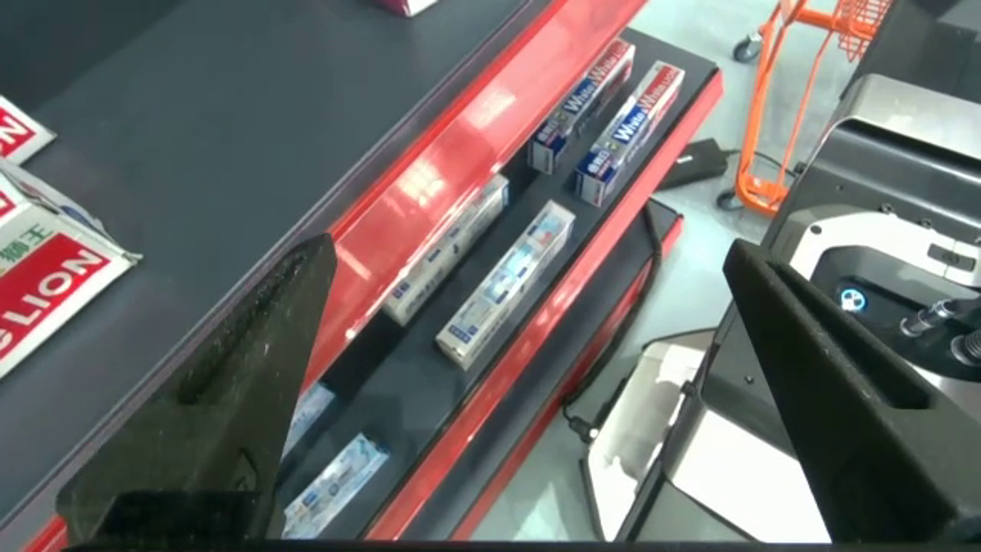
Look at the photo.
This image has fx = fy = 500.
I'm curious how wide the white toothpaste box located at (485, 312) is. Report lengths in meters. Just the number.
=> 0.046
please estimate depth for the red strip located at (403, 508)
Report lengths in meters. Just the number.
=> 0.568
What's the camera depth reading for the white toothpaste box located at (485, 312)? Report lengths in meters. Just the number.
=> 0.588
